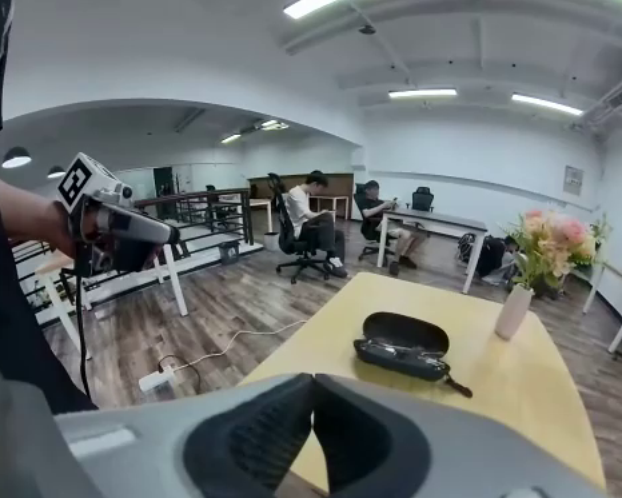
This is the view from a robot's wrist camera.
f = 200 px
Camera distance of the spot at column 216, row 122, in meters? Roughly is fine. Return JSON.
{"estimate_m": 5.78}
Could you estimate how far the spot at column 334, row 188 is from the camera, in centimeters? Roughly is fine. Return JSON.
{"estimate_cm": 627}
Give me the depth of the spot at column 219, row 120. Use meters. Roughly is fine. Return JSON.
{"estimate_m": 5.74}
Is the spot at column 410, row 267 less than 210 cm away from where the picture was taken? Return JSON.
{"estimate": false}
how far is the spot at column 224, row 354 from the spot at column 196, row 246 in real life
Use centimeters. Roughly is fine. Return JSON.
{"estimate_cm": 254}
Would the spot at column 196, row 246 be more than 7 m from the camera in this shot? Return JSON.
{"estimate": false}
